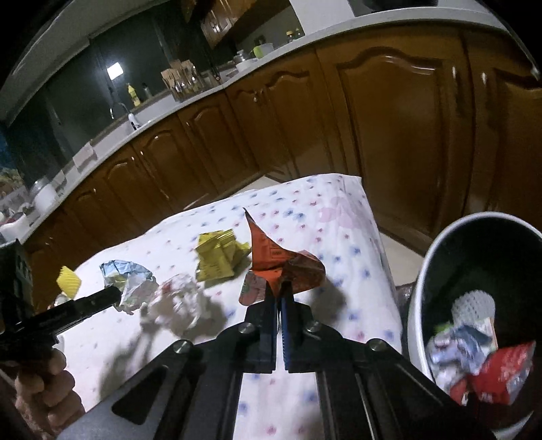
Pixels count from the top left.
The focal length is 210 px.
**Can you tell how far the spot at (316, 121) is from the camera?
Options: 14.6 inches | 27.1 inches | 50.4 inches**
27.1 inches

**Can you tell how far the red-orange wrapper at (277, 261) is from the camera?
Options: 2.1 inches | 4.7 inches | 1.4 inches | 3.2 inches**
4.7 inches

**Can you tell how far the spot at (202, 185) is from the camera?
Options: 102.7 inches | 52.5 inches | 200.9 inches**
52.5 inches

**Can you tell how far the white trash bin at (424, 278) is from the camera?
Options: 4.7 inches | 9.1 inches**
4.7 inches

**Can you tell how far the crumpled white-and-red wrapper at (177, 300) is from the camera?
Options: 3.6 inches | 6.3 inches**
6.3 inches

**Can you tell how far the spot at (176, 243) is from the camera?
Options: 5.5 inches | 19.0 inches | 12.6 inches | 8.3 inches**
12.6 inches

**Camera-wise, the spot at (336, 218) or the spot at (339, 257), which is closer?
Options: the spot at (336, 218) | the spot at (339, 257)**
the spot at (339, 257)

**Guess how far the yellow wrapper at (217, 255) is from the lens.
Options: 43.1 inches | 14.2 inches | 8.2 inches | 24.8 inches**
8.2 inches

